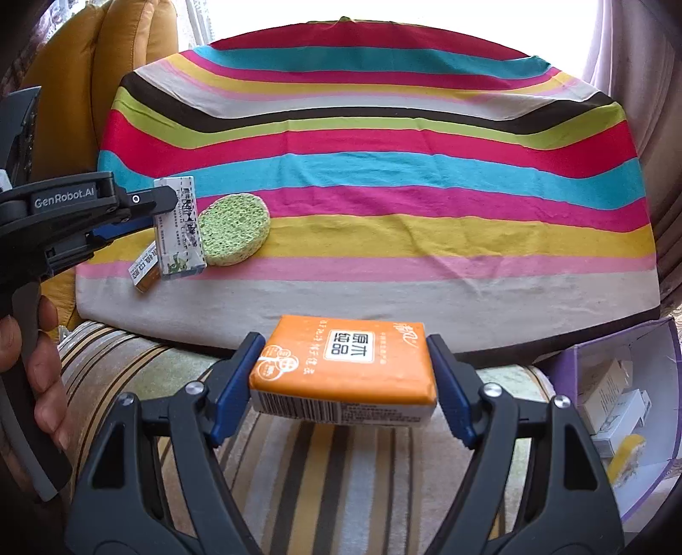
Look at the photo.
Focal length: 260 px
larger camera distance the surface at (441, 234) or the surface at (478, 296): The surface at (441, 234).
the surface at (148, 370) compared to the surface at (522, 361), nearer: The surface at (148, 370).
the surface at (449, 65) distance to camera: 41.0cm.
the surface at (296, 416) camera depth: 9.1cm.
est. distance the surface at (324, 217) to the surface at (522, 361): 21.3cm.
